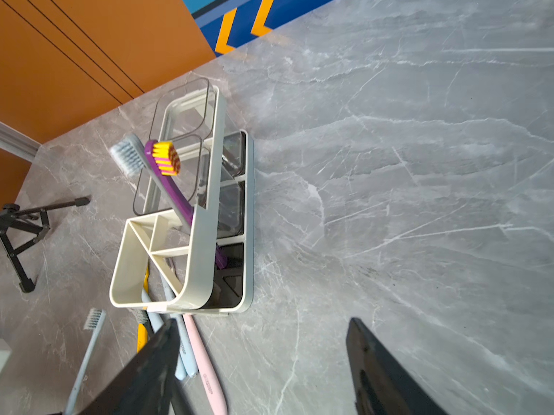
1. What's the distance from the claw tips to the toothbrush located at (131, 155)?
About 117 mm.
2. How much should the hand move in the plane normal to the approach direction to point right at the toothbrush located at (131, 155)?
Left: 79 mm, then up: 42 mm.
